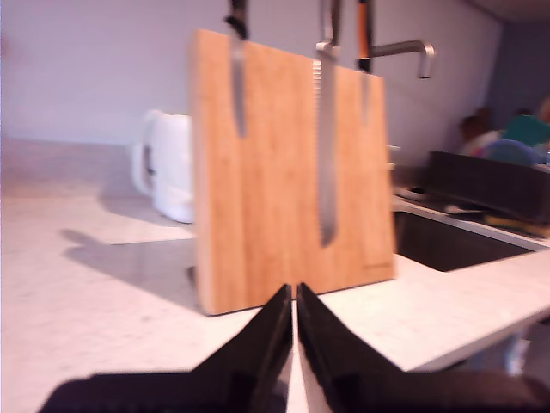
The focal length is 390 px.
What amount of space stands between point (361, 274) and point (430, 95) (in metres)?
0.990

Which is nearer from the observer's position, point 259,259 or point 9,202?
point 259,259

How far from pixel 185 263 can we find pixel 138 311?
0.401ft

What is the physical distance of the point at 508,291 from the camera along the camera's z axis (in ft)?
1.728

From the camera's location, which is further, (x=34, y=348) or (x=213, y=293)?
(x=213, y=293)

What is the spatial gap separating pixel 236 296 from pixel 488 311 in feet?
0.962

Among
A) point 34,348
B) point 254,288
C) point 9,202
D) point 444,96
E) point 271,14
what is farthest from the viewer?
point 444,96

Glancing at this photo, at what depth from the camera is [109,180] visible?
757 mm

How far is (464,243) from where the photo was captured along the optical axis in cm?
76.1

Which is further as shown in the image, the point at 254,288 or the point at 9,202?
the point at 9,202

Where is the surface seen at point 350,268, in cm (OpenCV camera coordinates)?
(7.9, 6.5, 47.1)

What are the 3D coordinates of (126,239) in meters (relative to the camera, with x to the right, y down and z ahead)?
(-0.207, 0.033, 0.512)

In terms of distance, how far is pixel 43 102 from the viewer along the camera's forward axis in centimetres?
67.3

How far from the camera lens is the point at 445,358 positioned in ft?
1.134

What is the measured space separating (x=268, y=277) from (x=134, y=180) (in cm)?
48.8

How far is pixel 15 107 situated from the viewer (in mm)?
654

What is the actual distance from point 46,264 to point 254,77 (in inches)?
11.49

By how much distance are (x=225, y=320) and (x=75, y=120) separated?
550mm

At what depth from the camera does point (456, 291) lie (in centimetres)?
50.2

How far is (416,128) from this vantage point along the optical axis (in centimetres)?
127.4

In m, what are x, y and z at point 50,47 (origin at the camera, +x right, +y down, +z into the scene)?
(-0.396, -0.282, 0.659)

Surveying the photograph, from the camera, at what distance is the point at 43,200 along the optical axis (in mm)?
648

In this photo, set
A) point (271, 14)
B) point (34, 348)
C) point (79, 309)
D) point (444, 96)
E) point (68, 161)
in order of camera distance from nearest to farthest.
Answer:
point (34, 348), point (79, 309), point (68, 161), point (271, 14), point (444, 96)
